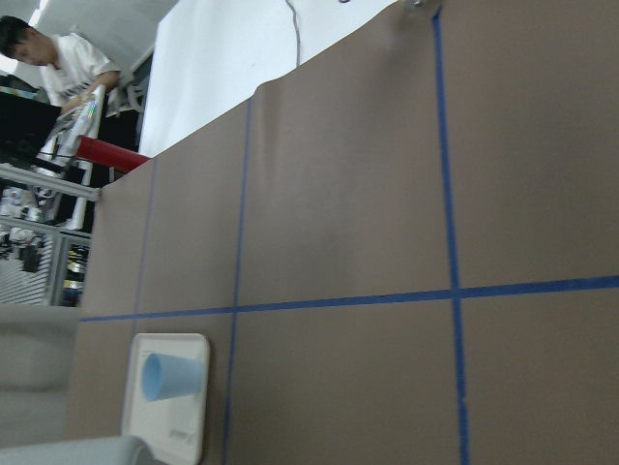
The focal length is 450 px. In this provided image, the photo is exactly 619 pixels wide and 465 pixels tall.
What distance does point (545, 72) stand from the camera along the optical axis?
441 mm

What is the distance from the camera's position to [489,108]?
47.6cm

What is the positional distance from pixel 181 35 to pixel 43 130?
95.0 centimetres

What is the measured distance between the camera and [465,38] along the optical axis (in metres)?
0.518

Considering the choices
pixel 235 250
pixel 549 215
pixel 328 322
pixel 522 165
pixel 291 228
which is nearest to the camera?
pixel 549 215

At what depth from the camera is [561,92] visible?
0.425 meters

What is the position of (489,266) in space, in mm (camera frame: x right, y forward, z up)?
(176, 441, -35)

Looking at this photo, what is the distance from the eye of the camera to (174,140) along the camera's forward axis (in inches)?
52.18

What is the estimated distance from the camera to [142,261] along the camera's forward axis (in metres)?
1.061

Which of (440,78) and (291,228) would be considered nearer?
(440,78)

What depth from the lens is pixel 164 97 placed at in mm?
1456

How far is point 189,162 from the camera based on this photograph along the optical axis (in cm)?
98.5

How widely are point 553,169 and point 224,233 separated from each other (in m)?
0.557

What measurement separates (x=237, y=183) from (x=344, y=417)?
45.5 cm

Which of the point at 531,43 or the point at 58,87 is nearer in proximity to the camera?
the point at 531,43

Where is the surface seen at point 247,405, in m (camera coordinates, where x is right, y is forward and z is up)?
(-0.095, 0.669, -0.261)

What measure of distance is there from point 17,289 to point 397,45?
2206 millimetres

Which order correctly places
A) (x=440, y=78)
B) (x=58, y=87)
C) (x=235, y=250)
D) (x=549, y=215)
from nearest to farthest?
1. (x=549, y=215)
2. (x=440, y=78)
3. (x=235, y=250)
4. (x=58, y=87)

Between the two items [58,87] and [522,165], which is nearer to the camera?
[522,165]

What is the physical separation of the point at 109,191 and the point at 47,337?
0.781 meters

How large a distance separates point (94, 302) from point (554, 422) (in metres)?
1.182

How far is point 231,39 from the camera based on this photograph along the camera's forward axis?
119.2 centimetres

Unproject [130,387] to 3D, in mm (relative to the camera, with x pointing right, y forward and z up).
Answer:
(-388, 961, -335)
